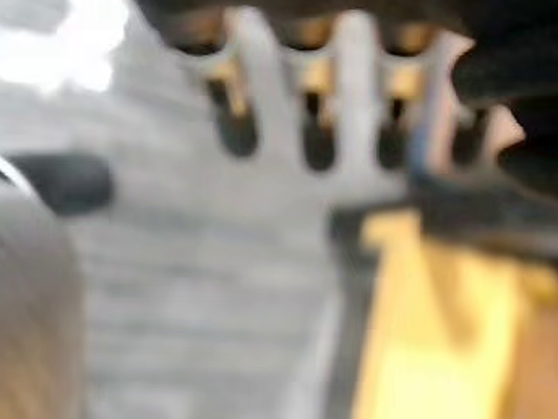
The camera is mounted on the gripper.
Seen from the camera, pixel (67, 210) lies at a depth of 0.54 m.
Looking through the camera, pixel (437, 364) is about 0.46 m away.
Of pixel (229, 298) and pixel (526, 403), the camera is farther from pixel (229, 298).
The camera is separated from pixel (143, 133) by 0.57 m.
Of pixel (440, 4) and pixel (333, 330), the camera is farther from pixel (333, 330).
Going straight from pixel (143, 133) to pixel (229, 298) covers 0.21 m.
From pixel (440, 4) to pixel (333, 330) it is 0.60 m.
